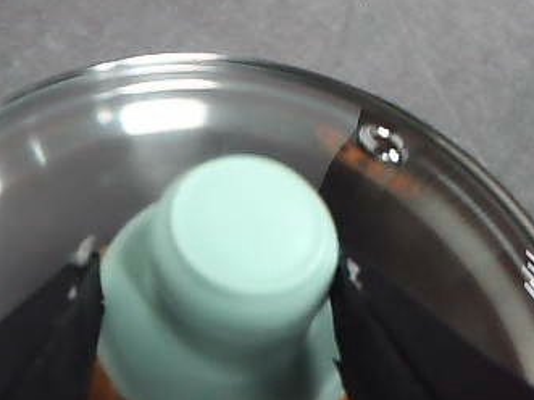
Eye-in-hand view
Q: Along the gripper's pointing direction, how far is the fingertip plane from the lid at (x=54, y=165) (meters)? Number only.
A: 0.068
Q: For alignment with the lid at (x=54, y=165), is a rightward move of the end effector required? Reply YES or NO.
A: NO
